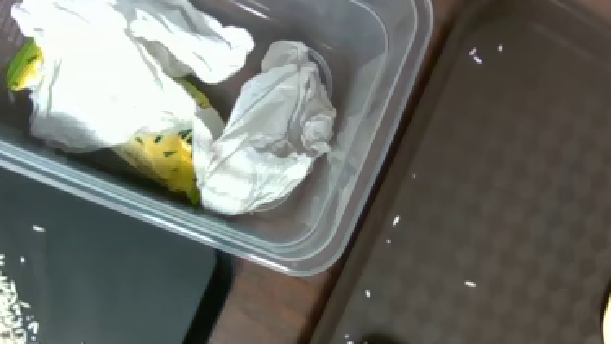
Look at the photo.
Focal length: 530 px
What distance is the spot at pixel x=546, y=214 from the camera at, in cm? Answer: 32.8 cm
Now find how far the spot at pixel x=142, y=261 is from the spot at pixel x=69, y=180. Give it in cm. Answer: 10.0 cm
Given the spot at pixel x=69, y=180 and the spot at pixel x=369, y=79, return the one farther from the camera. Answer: the spot at pixel x=369, y=79
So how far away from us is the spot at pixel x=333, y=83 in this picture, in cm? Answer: 30.1 cm
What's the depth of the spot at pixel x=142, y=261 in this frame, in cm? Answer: 29.4 cm
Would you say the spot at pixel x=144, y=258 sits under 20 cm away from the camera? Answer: no
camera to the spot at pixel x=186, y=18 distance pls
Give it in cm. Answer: 27.9 cm
